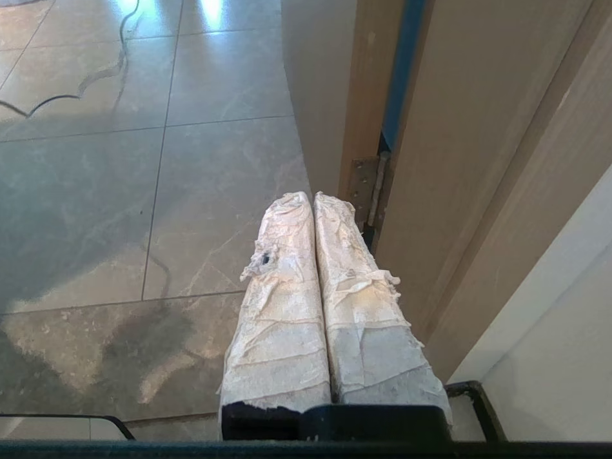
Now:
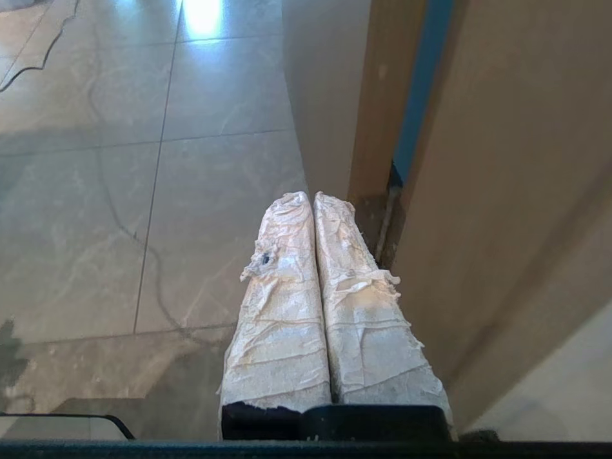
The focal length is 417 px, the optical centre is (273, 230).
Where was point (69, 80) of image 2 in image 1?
[76, 70]
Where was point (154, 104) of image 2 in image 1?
[158, 92]
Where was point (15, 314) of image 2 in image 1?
[29, 285]
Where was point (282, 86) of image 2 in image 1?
[281, 76]
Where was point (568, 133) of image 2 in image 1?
[517, 71]
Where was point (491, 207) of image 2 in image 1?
[462, 149]
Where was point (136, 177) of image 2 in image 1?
[141, 160]
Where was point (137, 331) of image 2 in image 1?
[144, 298]
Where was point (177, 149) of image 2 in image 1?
[180, 134]
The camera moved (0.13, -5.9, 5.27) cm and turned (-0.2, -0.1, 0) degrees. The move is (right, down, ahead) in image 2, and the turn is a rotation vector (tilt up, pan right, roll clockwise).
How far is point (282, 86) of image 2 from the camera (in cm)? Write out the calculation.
Same point in image 1: (281, 76)
Lens distortion: small
Corrected for the turn = (281, 76) rotated by (0.2, 0.1, 0) degrees = (282, 74)
Parallax in y = 74 - 86 = -12 px
Pixels from centre = 74 - 230 = -156 px
Depth = (focal length * move down - pixels from centre * move ahead) / parallax = (417 * (-5.9) - (-156) * 5.27) / (-12) = (-2460.3 - (-822.12)) / (-12) = -1638.18 / (-12) = 136.5 cm
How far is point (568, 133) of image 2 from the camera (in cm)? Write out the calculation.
Same point in image 1: (517, 71)
Lens distortion: small
Corrected for the turn = (517, 71) rotated by (0.2, 0.1, 0) degrees = (518, 69)
Parallax in y = 69 - 133 = -64 px
Pixels from centre = 69 - 230 = -161 px
Depth = (focal length * move down - pixels from centre * move ahead) / parallax = (417 * (-5.9) - (-161) * 5.27) / (-64) = (-2460.3 - (-848.47)) / (-64) = -1611.83 / (-64) = 25.2 cm
